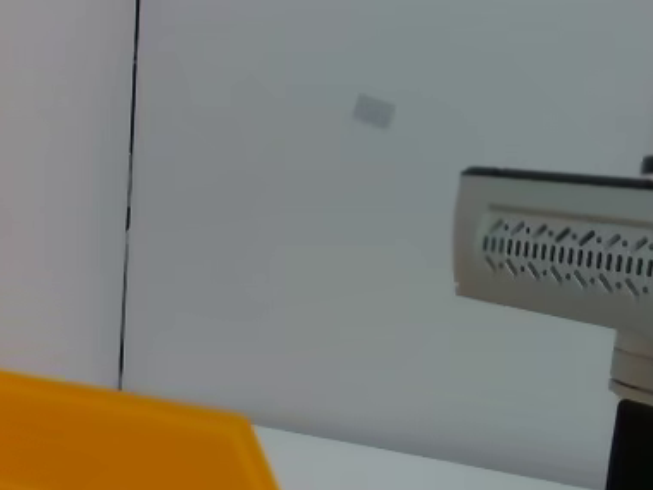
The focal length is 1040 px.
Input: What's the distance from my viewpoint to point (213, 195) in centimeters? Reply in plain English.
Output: The image puts point (213, 195) at a depth of 84.7 cm.
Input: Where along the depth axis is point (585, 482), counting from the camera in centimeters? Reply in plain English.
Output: The depth of point (585, 482) is 80.9 cm.
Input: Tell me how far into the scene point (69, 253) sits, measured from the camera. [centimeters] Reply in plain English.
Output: In this image, the depth of point (69, 253) is roughly 78.4 cm.
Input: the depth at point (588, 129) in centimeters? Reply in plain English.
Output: From where the picture was taken, point (588, 129) is about 77.2 cm away.
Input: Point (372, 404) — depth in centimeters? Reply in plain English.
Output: Point (372, 404) is at a depth of 83.9 cm.
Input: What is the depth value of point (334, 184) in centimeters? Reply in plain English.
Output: The camera is separated from point (334, 184) by 82.2 cm.
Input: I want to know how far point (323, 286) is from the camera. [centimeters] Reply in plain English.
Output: The range from the camera to point (323, 286) is 83.6 cm.
